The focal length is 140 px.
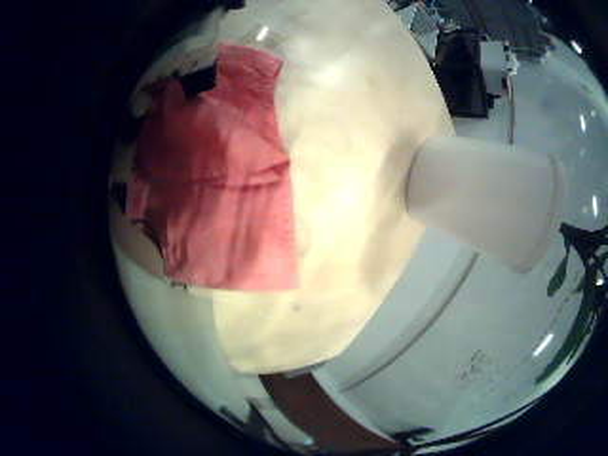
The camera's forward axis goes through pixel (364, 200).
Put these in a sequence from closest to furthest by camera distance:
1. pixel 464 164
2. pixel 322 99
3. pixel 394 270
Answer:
1. pixel 322 99
2. pixel 464 164
3. pixel 394 270

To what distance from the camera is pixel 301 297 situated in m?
0.153

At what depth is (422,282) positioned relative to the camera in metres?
0.662

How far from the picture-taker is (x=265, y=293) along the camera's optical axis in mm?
119

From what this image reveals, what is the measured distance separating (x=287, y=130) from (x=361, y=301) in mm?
312

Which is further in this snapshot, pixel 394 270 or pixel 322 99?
pixel 394 270

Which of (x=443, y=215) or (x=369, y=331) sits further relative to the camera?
(x=369, y=331)

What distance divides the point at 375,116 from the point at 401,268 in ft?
1.077

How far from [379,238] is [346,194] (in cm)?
10.0

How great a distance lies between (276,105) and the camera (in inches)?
3.18

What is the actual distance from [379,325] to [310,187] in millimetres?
1002

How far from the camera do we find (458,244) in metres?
0.613

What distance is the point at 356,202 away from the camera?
0.161m

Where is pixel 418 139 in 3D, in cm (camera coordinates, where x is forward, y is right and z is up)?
(19.8, 8.2, 9.3)

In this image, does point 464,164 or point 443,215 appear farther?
point 443,215

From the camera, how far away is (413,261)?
0.728 meters

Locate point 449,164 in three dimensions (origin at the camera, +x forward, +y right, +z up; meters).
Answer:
(0.163, 0.108, 0.047)

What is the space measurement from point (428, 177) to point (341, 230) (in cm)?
13.4

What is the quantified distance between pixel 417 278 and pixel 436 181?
704mm

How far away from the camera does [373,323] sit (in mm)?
735

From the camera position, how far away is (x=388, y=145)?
16.4 cm

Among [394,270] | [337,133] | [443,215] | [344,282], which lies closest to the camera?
[337,133]

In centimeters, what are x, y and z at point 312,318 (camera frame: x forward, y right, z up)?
(18.1, -8.5, -19.1)
